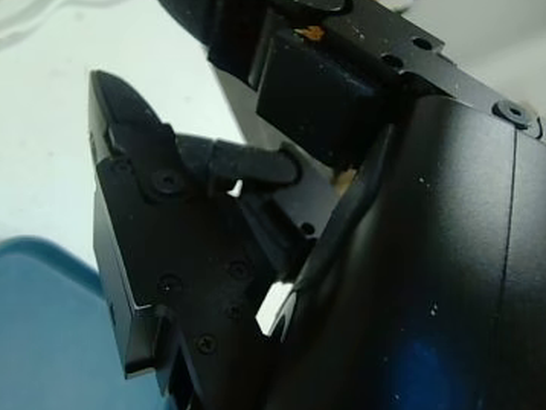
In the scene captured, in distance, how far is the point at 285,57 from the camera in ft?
0.270

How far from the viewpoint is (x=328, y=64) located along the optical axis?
0.261 feet

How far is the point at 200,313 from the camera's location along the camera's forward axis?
0.234 ft

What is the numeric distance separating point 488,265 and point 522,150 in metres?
0.023

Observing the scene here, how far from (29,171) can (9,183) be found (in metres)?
0.016

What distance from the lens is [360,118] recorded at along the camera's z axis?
0.081m

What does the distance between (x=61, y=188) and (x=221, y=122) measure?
0.240 meters

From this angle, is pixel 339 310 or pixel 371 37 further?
pixel 371 37

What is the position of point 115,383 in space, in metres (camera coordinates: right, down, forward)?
(-0.106, 0.120, 0.309)

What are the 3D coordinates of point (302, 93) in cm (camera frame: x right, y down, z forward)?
(0.5, -2.1, 8.4)

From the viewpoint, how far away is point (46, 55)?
1.087 ft

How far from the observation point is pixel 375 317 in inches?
2.14

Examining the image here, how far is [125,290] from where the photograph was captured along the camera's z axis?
0.242 feet

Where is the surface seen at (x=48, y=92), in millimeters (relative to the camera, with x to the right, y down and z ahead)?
(-159, -80, 324)

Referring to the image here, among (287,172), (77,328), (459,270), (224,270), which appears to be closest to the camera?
(459,270)

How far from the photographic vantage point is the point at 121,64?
0.399m

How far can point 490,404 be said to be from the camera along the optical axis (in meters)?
0.049

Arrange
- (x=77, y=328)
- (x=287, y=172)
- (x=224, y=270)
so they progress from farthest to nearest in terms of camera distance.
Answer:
(x=77, y=328) > (x=287, y=172) > (x=224, y=270)

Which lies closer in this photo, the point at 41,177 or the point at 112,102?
the point at 112,102

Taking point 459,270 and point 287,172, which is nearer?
point 459,270

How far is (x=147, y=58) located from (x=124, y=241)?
15.76 inches

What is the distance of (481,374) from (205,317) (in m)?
0.039

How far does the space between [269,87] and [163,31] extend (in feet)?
1.427
